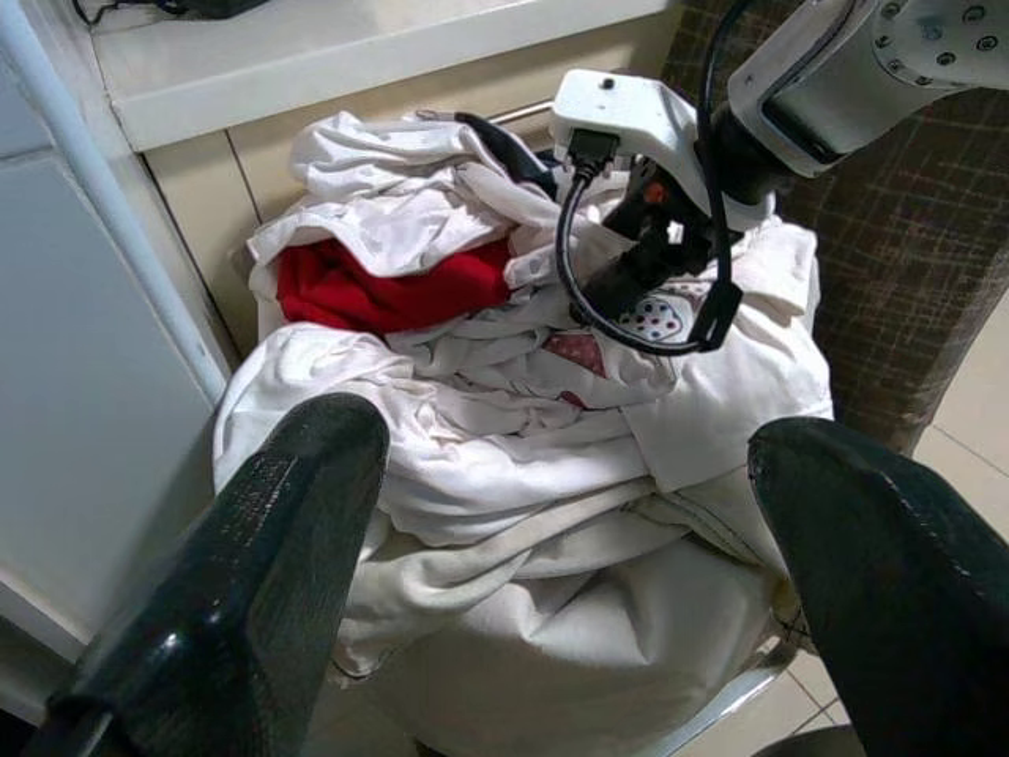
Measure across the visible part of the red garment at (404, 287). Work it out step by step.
True size: about 14.4 cm
Edge pixels: (278, 287), (506, 287)
Size in the image = 506 - 278 = 228 px
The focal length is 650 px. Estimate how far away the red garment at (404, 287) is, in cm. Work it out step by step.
Distance = focal length * true size / size in the image = 650 * 14.4 / 228 = 41.1 cm
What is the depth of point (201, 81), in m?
0.436
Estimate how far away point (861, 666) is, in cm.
7.5
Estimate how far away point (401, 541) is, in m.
0.301
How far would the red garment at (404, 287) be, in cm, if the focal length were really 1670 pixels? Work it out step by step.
Distance = focal length * true size / size in the image = 1670 * 14.4 / 228 = 105.5 cm
